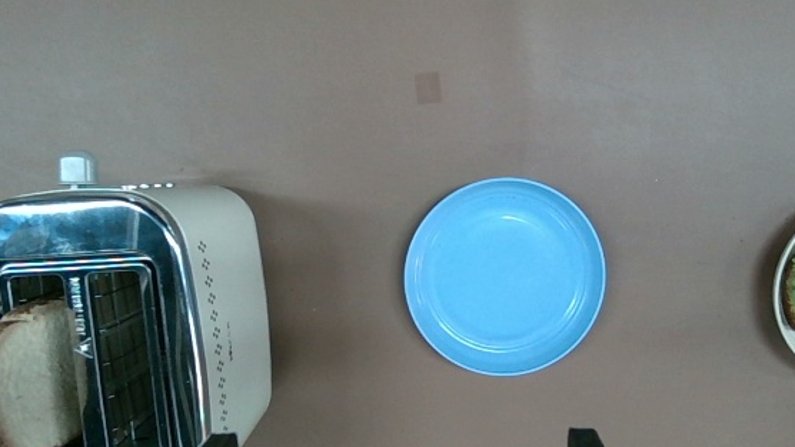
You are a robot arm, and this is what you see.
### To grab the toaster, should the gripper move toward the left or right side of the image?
left

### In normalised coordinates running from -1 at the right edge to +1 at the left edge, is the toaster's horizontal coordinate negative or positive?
positive

